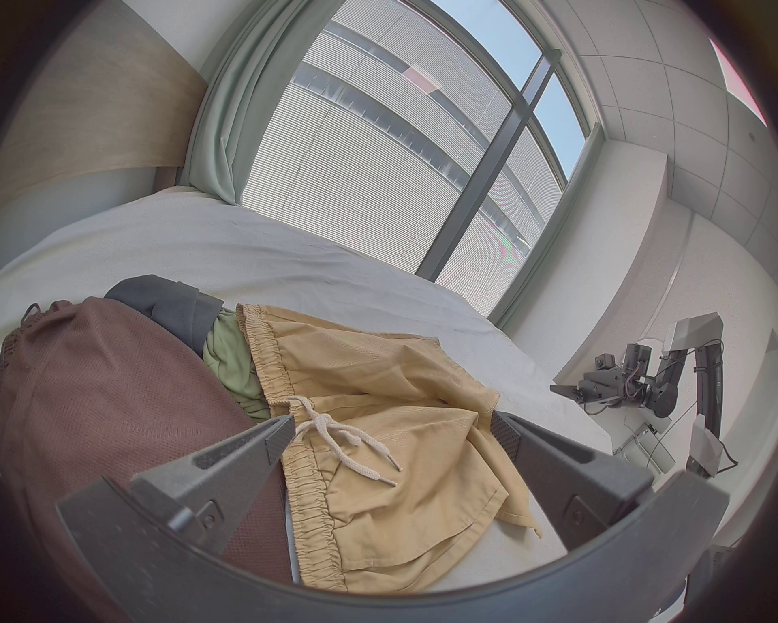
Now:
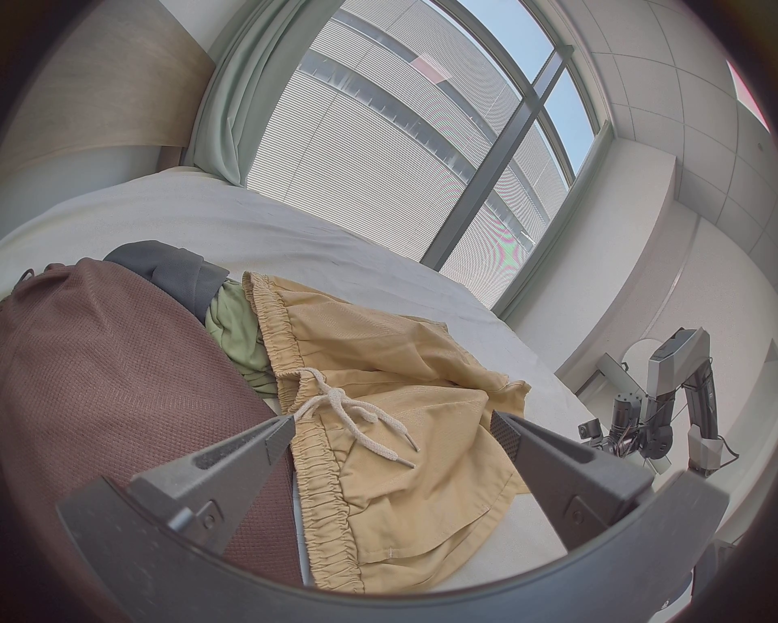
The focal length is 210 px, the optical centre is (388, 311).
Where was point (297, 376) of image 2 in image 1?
[287, 404]
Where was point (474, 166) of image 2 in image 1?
[468, 173]
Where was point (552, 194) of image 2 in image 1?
[546, 198]
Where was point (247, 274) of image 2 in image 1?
[240, 306]
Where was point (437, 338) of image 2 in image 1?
[424, 359]
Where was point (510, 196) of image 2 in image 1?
[504, 202]
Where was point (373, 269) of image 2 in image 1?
[367, 285]
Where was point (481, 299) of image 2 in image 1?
[479, 306]
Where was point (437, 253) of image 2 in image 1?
[434, 261]
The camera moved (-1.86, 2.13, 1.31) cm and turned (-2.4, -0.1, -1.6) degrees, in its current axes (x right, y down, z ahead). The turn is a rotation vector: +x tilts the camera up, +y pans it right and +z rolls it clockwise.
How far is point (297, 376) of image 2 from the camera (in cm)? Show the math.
Match in image 1: (287, 404)
Lens distortion: too large to triangulate
Depth ≈ 16.5 cm
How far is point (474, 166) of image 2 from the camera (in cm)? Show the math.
Match in image 1: (468, 173)
Lens distortion: too large to triangulate
Depth ≈ 122.9 cm
